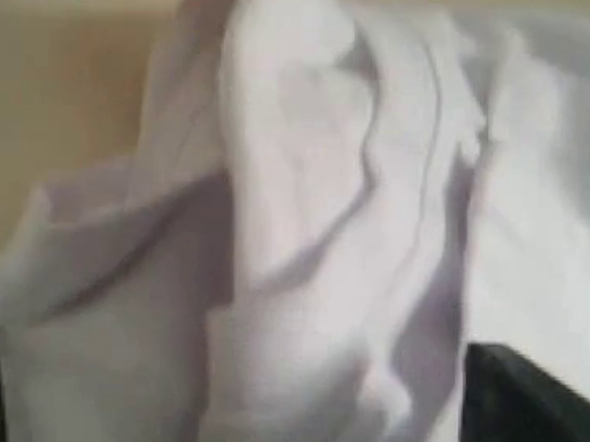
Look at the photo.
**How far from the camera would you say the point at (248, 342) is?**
10.9 cm from the camera.

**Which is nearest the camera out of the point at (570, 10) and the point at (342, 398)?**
It's the point at (342, 398).

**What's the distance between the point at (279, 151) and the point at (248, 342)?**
I get 3.1 cm.

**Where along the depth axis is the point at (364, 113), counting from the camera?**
Its depth is about 14.3 cm.

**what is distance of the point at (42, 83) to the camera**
About 19.5 cm from the camera.

